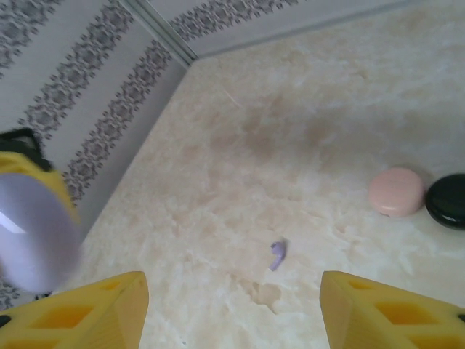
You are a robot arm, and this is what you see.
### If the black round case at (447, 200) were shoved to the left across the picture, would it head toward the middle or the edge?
the middle

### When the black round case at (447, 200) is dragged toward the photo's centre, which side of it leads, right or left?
left

